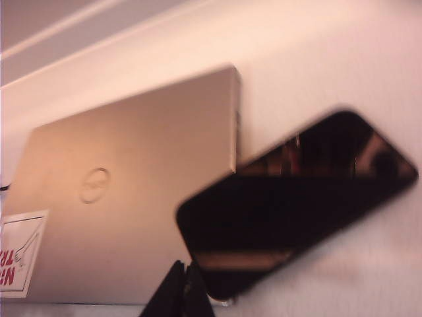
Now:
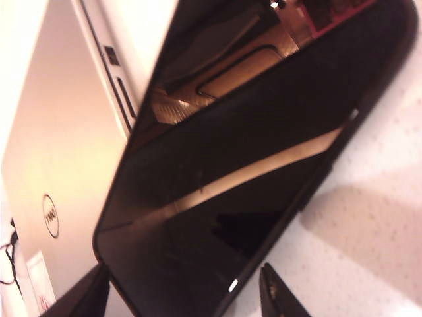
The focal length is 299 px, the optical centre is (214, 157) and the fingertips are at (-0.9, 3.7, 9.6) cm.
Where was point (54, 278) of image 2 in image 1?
[51, 236]
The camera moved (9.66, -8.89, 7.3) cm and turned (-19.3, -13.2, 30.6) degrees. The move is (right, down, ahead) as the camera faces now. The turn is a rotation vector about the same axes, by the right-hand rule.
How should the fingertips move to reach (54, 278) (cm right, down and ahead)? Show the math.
Same point in image 1: (51, 236)
Lens distortion: small
With the camera's turn undone = (51, 236) rotated by (19.3, 13.2, -30.6) degrees = (165, 181)
Parallax in x = 165 - 54 = 111 px
Pixels from centre = 165 - 214 = -49 px
Depth = (focal length * move right - pixels from centre * move ahead) / parallax = (299 * 9.66 - (-49) * 7.3) / 111 = (2888.34 - (-357.7)) / 111 = 3246.04 / 111 = 29.2 cm
Right of the camera ≈ -15.5 cm
Down from the camera ≈ 11.7 cm
From the fingertips = (right, down, depth) - fingertips = (-15.5, 11.7, 29.2) - (-0.9, 3.7, 9.6) = (-14.6, 8.0, 19.6) cm
Between the fingers? no
